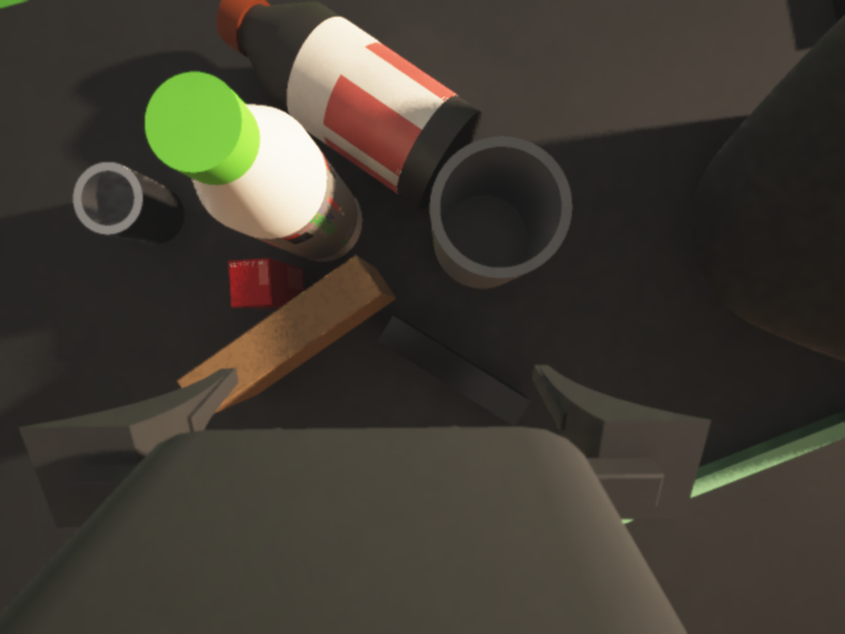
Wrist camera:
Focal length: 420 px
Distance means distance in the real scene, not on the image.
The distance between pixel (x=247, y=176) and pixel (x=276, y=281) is 8 cm.
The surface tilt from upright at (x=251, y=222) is 24°.
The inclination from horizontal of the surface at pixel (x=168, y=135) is 0°.
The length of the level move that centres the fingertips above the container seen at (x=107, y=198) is 18 cm.
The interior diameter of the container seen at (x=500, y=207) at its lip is 5 cm.
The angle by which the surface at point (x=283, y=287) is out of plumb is 0°.
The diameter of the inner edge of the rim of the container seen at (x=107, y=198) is 3 cm.
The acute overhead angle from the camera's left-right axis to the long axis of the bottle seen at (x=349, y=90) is 35°.
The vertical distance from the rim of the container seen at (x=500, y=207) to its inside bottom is 7 cm.
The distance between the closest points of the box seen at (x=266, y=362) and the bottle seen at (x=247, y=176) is 2 cm.
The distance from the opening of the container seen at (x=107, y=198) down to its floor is 4 cm.
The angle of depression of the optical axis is 87°.
